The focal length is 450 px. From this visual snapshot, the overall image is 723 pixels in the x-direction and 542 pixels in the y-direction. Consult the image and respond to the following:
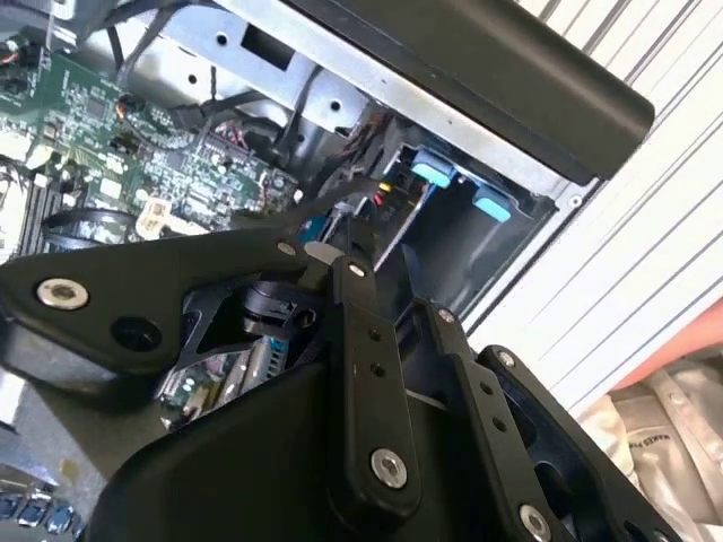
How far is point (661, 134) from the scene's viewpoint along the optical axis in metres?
0.328

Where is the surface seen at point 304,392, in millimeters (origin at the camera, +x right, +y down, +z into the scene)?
(-10, 22, 79)

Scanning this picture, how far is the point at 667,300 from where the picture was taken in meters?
0.410

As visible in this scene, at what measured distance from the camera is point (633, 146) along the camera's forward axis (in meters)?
0.165

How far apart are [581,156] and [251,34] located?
15.7cm

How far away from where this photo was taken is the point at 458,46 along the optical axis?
0.486 feet

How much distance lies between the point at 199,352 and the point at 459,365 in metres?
0.055

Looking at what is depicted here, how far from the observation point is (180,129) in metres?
0.281

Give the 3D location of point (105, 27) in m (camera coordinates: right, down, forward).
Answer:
(-0.105, -0.100, 0.183)

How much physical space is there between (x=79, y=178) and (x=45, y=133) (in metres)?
0.035

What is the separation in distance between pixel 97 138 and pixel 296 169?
5.49 inches

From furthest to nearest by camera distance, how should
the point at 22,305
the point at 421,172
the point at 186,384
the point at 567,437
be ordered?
the point at 186,384
the point at 421,172
the point at 567,437
the point at 22,305

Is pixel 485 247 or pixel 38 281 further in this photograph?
pixel 485 247

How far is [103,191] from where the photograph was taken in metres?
0.329

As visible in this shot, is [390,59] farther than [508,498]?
Yes

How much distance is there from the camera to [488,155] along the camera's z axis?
16.7 centimetres

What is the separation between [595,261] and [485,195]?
0.252 meters

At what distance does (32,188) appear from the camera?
1.053 ft

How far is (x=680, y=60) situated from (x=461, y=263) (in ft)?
0.731

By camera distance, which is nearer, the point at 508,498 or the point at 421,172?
the point at 508,498

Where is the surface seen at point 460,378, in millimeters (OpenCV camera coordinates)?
(20, 22, 91)

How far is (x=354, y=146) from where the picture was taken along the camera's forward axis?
239 mm

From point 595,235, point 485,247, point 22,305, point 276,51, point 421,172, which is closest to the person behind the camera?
point 22,305
